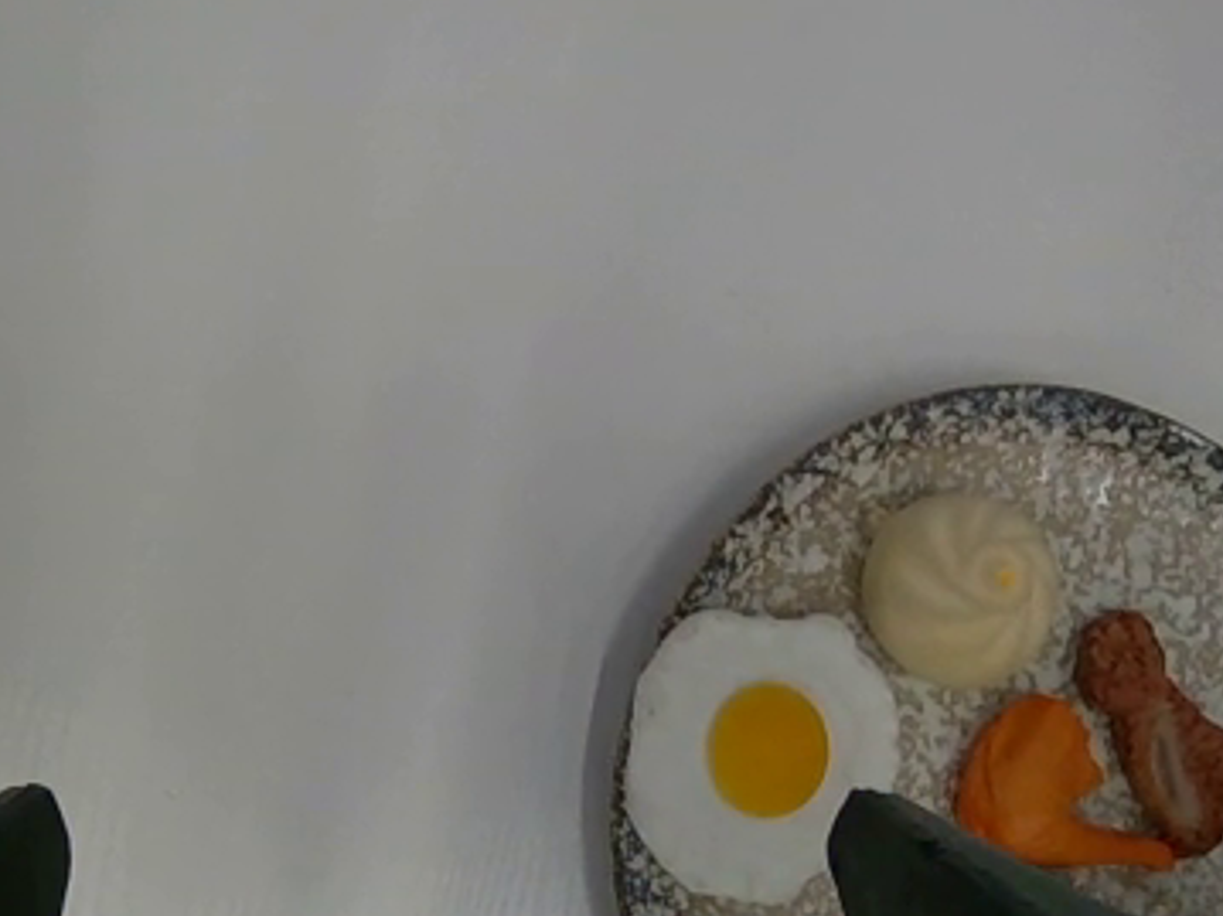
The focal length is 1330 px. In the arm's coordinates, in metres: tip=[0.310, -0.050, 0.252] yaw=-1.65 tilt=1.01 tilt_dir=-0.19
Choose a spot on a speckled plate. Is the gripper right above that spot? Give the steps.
Speckled plate: at (1163, 526)
Where the gripper would land: (323, 832)
Offset right in the picture ≈ 0.269 m
Offset up in the picture ≈ 0.103 m
Picture right, in the arm's axes = (cos(yaw), sin(yaw)) = (cos(-1.65), sin(-1.65)) = (-0.079, -0.997)
Picture up, in the arm's axes = (-sin(yaw), cos(yaw)) = (0.997, -0.079)
Move = offset right * picture right + offset up * picture up = 0.269 * (-0.079, -0.997) + 0.103 * (0.997, -0.079) = (0.081, -0.276) m
Target = tip + move = (0.310, -0.050) + (0.081, -0.276) = (0.391, -0.326) m
Distance to move = sqrt(0.081^2 + (-0.276)^2) = 0.288 m
Lined up (within 0.02 m)? 0.288 >= 0.02, so no
